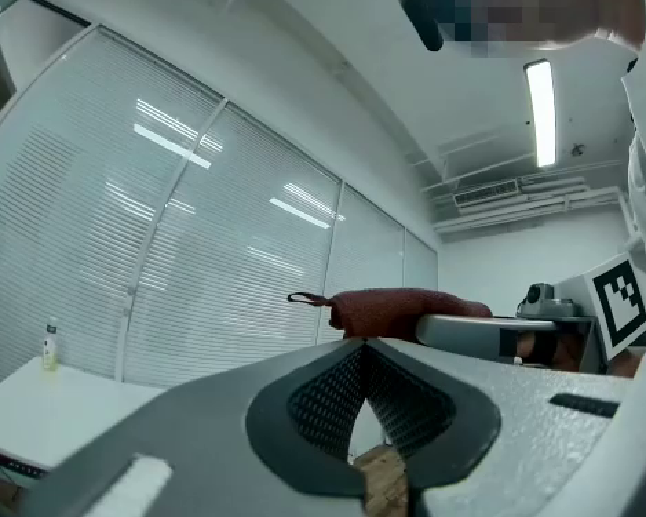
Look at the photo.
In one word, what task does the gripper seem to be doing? Grasping
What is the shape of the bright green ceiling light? It's white, not green; long and rectangular.
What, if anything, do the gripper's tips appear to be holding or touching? The gripper's tips appear to be touching a reddish-brown cloth with a loop at one end.
Estimate the distance from the camera to the cloth at pixel (398, 310). Somewhere near 0.15 m.
How far away from the viewer does the surface at (345, 195) sit? Looks like 1.71 m.
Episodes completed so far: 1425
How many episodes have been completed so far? So far, 1425 episodes have been completed.
